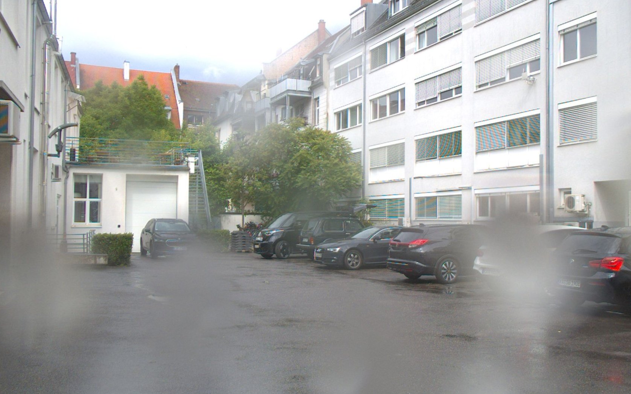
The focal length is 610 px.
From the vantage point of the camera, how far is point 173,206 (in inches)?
1185

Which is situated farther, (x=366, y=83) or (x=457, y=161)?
(x=366, y=83)

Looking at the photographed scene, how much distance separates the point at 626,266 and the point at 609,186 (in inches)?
594

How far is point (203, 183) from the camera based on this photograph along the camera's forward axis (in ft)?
134

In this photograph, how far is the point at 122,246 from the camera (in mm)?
19065

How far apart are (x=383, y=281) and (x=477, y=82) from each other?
16.8 meters

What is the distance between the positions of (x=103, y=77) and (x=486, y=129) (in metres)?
56.7

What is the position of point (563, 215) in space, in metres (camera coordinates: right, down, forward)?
(9.94, 0.69, 24.50)

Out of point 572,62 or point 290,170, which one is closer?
point 572,62

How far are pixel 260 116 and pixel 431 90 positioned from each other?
26201 millimetres

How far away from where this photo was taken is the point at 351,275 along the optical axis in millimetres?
18017

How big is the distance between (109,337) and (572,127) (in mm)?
21386

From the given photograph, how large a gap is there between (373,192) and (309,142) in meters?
5.15

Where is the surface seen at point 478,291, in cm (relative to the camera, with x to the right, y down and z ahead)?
(361, 199, 1347)

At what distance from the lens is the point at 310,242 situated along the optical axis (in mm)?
22898

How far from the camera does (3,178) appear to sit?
38.8 ft

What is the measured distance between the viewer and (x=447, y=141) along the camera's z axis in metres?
31.8

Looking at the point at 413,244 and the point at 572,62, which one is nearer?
the point at 413,244

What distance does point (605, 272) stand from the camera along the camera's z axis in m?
10.1

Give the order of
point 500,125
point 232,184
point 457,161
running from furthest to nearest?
point 232,184, point 457,161, point 500,125

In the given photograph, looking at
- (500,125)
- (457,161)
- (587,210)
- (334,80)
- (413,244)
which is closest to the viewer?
(413,244)

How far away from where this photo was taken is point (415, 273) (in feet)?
50.9

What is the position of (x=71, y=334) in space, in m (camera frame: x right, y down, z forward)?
(-3.15, 1.69, 7.82)
